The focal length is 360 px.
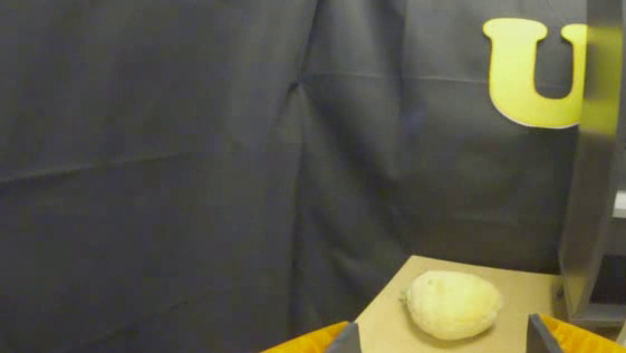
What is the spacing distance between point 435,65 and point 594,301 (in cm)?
71.6

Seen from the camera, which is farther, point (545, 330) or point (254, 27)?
point (254, 27)

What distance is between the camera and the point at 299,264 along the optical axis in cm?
107.8

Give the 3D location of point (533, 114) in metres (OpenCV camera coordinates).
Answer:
(0.507, -0.163, 0.700)

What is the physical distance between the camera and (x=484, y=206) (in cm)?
80.7

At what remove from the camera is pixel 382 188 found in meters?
0.945

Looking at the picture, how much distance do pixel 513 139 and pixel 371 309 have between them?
56.1 centimetres

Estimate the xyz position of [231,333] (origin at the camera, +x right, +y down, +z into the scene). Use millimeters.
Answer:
(-256, 466, 868)

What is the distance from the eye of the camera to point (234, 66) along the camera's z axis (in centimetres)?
80.5

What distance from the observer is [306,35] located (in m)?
0.955

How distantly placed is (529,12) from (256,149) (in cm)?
80.3

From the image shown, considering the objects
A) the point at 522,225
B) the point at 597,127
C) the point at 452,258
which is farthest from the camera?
the point at 452,258

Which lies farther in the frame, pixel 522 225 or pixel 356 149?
pixel 356 149

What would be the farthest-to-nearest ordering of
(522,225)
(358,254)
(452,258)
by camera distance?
(358,254) → (452,258) → (522,225)

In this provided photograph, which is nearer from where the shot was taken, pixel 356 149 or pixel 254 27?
pixel 254 27

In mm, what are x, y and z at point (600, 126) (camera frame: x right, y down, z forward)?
(438, -84, 413)

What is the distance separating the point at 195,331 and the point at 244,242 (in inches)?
11.74

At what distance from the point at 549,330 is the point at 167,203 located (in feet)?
2.465

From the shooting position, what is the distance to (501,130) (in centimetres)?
75.0

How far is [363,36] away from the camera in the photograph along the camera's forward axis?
0.892 m

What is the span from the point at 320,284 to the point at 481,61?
876 mm

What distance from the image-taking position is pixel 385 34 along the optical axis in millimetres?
883

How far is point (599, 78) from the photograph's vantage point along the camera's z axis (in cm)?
43.3
